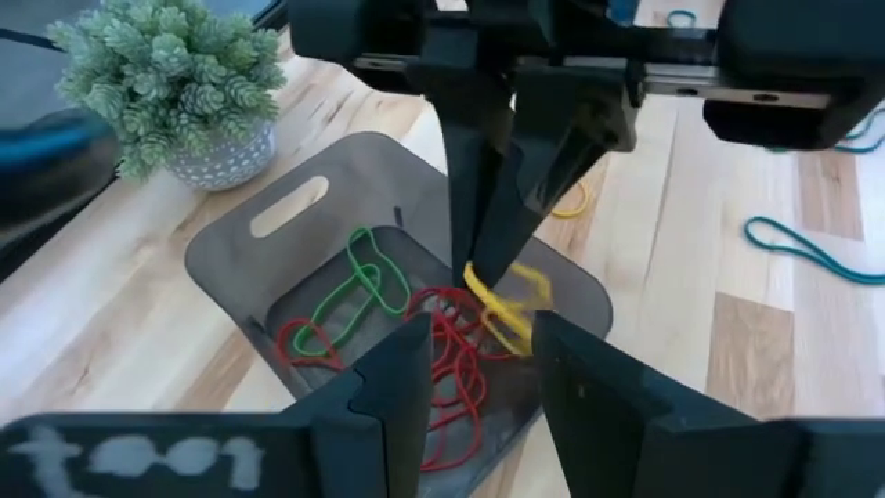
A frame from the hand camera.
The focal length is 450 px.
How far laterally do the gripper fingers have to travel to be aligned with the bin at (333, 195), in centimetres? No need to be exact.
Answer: 9 cm to the left
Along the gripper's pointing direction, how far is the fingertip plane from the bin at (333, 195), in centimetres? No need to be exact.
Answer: Roughly 20 cm
